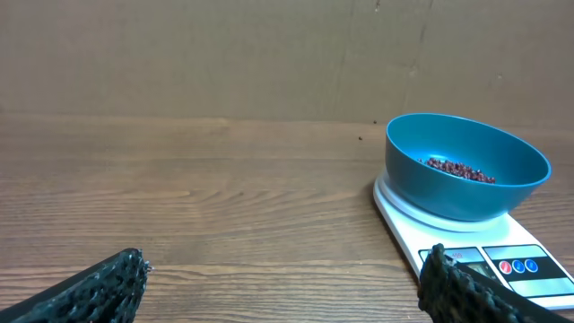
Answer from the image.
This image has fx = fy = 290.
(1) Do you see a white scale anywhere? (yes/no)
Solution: yes
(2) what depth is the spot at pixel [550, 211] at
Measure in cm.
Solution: 40.1
